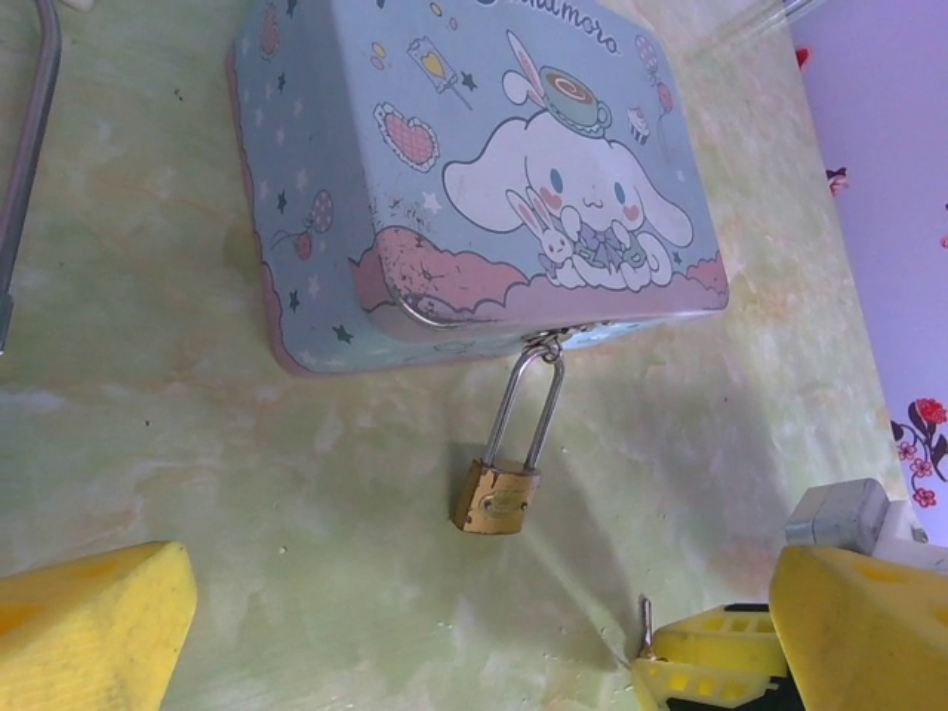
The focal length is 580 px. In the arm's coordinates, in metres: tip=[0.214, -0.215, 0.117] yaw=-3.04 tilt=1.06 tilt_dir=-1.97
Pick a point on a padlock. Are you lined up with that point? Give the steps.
Padlock: pixel (498, 489)
Spot straight below the gripper: (247, 549)
Error right in the image ≈ 0.081 m
Error up in the image ≈ 0.024 m
Image right, in the arm's axes = (cos(yaw), sin(yaw)) = (cos(-3.04), sin(-3.04)) = (-0.995, -0.101)
Image up, in the arm's axes = (-sin(yaw), cos(yaw)) = (0.101, -0.995)
Move = error right × image right + error up × image up = 0.081 × (-0.995, -0.101) + 0.024 × (0.101, -0.995) = (-0.078, -0.032) m
New position = tip + move = (0.214, -0.215) + (-0.078, -0.032) = (0.136, -0.247) m
Length of the move = √((-0.078)² + (-0.032)²) = 0.084 m
Lined up (within 0.02 m)? 0.084 ≥ 0.02, so no
